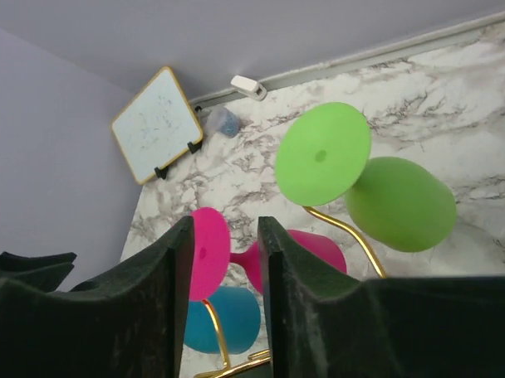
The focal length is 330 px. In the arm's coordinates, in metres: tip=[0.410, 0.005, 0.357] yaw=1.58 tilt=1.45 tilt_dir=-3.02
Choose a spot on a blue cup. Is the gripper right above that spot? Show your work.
Blue cup: at (235, 303)
Spot straight below the gripper: (445, 303)
Gap right in the image: about -0.183 m
Gap up in the image: about 0.007 m
Image right, in the arm's axes = (cos(yaw), sin(yaw)) = (cos(1.58), sin(1.58)) = (-0.009, 1.000)
Image up, in the arm's axes = (-sin(yaw), cos(yaw)) = (-1.000, -0.009)
Move = gap right * image right + gap up * image up = -0.183 * (-0.009, 1.000) + 0.007 * (-1.000, -0.009) = (-0.005, -0.183) m
New position = tip + move = (0.410, 0.005) + (-0.005, -0.183) = (0.405, -0.178) m
Distance to move = sqrt((-0.005)^2 + (-0.183)^2) = 0.183 m
Lined up (within 0.02 m)? 0.183 >= 0.02, so no
